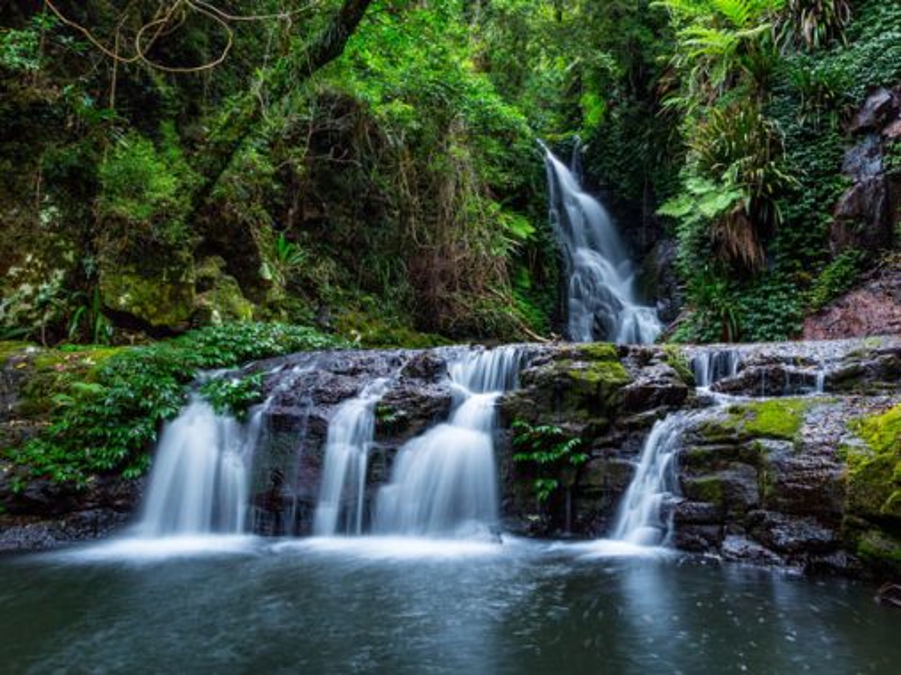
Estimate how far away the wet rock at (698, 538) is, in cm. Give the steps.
Endpoints: (672, 538), (723, 538)
Actual size: about 38.5 cm
Size in the image = 723 - 672 = 51 px
Focal length: about 640 px
Distance = focal length * actual size / size in the image = 640 * 38.5 / 51 = 483.1 cm
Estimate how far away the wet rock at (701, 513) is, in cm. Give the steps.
Endpoints: (673, 513), (723, 513)
Actual size: about 38.6 cm
Size in the image = 723 - 673 = 50 px
Distance = focal length * actual size / size in the image = 640 * 38.6 / 50 = 494.1 cm
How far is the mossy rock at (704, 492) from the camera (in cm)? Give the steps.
Endpoints: (682, 489), (726, 489)
Actual size: about 33.5 cm
Size in the image = 726 - 682 = 44 px
Distance = focal length * actual size / size in the image = 640 * 33.5 / 44 = 487.3 cm
